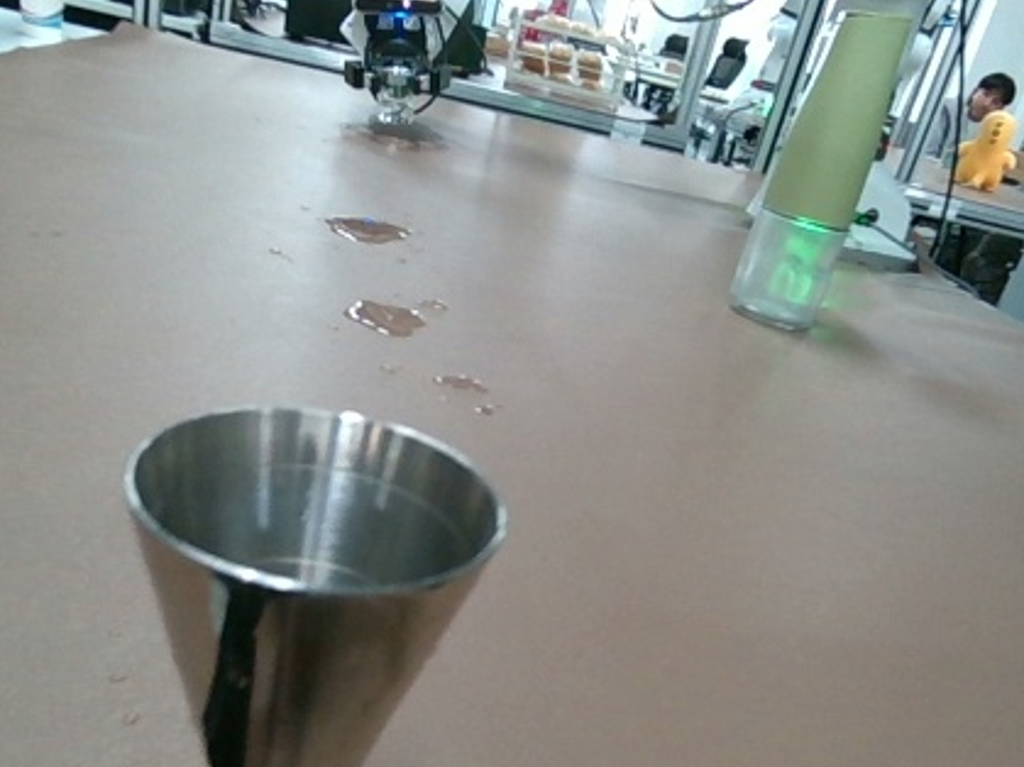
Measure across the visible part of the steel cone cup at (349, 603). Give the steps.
True span ≈ 3.8 cm
Opposite edges: (174, 656), (485, 563)
Apparent span = √((485 − 174)² + (656 − 563)²) = 325 px
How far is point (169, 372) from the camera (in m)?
0.423
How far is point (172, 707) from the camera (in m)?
0.243
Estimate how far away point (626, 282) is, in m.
0.776
